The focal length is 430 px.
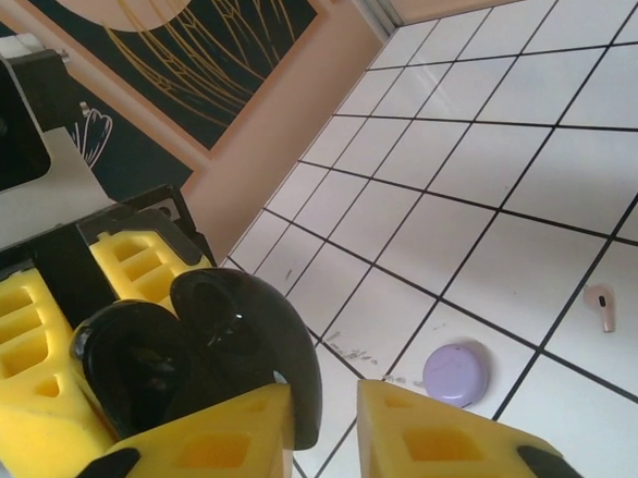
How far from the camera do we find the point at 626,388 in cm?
26.1

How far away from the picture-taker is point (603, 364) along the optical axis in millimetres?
276

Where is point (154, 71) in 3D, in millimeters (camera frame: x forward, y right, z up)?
(653, -251, 255)

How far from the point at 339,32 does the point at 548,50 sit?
412 millimetres

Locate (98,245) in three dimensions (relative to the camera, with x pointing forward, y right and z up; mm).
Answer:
(132, -68, -2)

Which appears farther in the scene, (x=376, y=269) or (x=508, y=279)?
(x=376, y=269)

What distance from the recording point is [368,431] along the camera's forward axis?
0.073 meters

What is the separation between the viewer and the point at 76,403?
8.9cm

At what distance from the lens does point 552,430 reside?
27.5 centimetres

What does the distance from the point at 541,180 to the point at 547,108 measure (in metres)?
0.092

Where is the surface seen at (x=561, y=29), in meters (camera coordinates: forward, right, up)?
(0.479, 0.270, 0.233)

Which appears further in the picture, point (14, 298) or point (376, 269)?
point (376, 269)

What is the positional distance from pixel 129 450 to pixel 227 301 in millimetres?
36

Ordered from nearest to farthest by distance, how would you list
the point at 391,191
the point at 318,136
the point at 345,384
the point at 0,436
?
the point at 0,436 → the point at 345,384 → the point at 391,191 → the point at 318,136

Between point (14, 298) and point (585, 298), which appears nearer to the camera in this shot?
point (14, 298)

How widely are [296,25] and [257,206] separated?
318mm

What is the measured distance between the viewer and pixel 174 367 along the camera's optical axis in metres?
0.091

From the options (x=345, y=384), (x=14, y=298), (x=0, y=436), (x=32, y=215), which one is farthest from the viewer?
(x=345, y=384)

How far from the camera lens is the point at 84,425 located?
0.284 ft

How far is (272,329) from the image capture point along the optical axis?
0.092 metres

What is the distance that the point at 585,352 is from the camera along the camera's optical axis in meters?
0.287

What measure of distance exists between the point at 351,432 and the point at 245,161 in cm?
51.5

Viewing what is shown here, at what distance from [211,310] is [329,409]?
1.118ft
